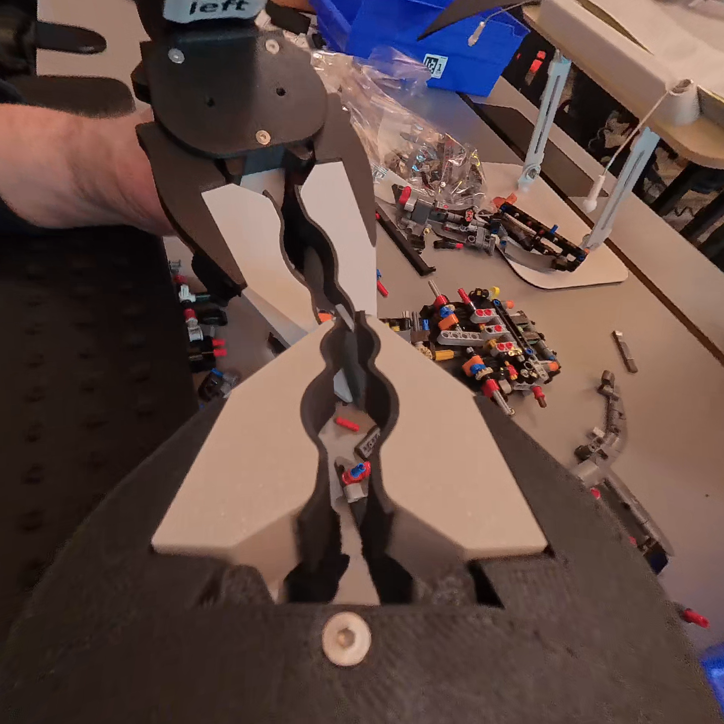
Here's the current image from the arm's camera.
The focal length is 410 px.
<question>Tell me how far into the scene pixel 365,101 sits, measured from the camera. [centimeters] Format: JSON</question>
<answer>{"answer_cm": 44.5}</answer>
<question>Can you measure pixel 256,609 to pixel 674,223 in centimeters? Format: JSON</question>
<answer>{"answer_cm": 259.2}</answer>
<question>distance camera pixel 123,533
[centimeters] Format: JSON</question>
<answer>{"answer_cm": 6.4}</answer>
